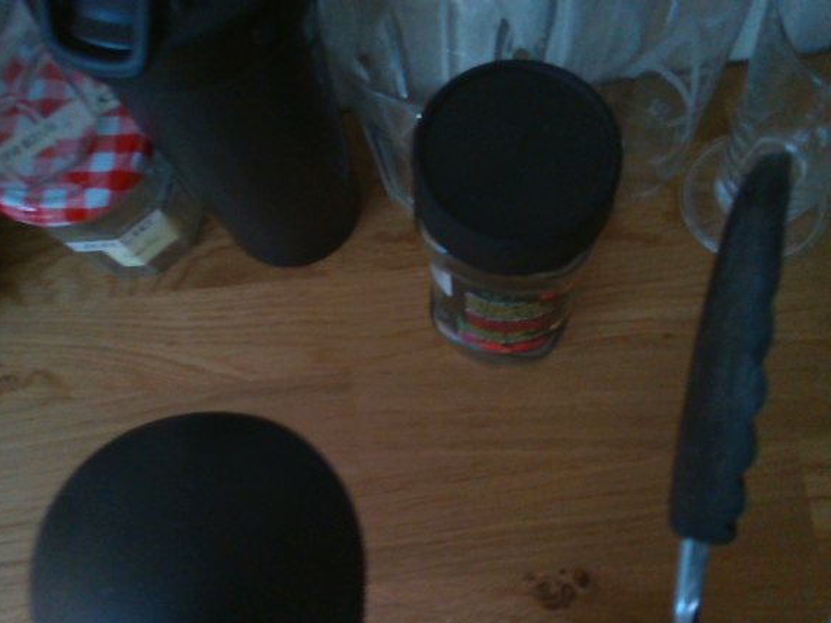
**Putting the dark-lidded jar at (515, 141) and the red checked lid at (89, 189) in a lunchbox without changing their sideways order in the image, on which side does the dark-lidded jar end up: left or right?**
right

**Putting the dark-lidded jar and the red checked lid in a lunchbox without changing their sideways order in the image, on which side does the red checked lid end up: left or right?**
left

